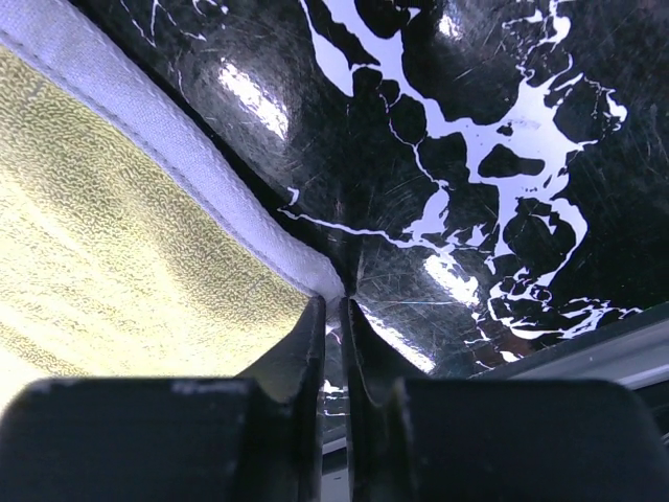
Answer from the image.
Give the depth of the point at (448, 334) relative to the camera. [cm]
It's roughly 16.6 centimetres from the lens.

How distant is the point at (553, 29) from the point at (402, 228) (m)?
Around 0.064 metres, point to point.

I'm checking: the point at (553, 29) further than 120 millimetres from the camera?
no

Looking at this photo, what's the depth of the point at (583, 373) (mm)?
192 millimetres, roughly.

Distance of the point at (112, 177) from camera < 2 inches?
no

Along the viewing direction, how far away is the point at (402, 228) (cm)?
13.1 centimetres or so.

